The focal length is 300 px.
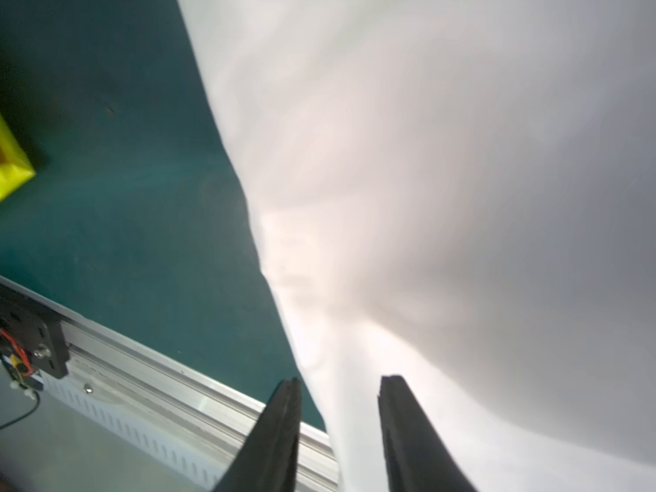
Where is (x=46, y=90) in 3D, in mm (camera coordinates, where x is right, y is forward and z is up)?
(-159, 166, 82)

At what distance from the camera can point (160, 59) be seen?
5.29 inches

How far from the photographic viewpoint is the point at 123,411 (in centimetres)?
26.7

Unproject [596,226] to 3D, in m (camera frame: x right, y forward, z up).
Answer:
(0.089, 0.097, 0.006)

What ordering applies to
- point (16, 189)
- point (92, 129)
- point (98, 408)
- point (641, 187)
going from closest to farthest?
1. point (641, 187)
2. point (92, 129)
3. point (16, 189)
4. point (98, 408)

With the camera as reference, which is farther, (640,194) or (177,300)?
(177,300)

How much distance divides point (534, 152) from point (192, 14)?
14.2 cm

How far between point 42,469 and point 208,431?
0.384m

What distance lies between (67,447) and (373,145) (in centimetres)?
47.3

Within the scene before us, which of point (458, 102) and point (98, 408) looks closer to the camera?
point (458, 102)

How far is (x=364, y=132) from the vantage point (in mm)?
108

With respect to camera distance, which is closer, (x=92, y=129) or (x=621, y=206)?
(x=621, y=206)

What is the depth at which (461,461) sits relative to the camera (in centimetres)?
14.3

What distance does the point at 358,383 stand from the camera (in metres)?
0.146

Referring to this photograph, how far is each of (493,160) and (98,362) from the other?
12.52 inches

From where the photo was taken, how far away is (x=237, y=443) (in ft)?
0.719

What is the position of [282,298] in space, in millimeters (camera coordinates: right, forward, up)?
(-22, 148, -24)

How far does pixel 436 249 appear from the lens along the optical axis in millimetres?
114

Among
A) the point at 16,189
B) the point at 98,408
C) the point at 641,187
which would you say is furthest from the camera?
the point at 98,408

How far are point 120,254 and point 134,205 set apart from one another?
0.039 meters

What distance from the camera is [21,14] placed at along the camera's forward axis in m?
0.155

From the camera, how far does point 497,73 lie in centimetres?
9.4

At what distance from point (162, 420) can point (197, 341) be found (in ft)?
0.349
